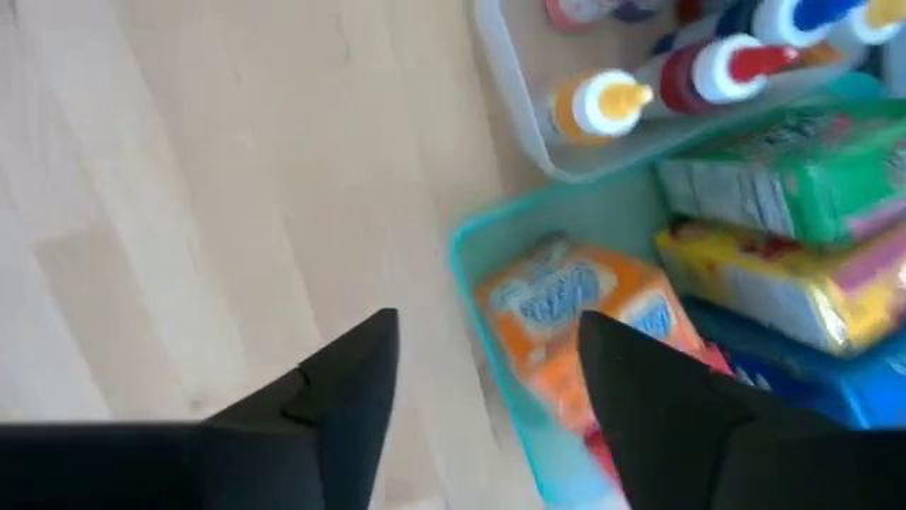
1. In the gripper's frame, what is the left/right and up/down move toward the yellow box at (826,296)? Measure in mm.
Aligning the claw with the yellow box at (826,296) in gripper coordinates takes 154 millimetres right and 33 millimetres down.
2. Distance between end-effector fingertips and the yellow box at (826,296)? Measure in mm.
roughly 178 millimetres
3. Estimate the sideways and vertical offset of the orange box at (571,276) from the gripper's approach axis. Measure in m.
The alignment correction needed for the orange box at (571,276) in the gripper's own frame is 0.051 metres right and 0.040 metres down.
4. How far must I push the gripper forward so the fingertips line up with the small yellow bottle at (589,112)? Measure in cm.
The small yellow bottle at (589,112) is 11.2 centimetres ahead.
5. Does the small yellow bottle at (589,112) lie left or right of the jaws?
Confirmed: right.
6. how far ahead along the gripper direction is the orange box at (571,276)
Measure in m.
Roughly 0.122 metres.
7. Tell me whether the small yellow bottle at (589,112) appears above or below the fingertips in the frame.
The small yellow bottle at (589,112) appears above the fingertips in the frame.
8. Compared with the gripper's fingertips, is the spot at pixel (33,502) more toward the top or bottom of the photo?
The spot at pixel (33,502) is closer to the bottom edge than the gripper's fingertips.
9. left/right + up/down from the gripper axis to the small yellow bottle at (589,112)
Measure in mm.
The alignment correction needed for the small yellow bottle at (589,112) in the end effector's frame is 49 millimetres right and 42 millimetres up.
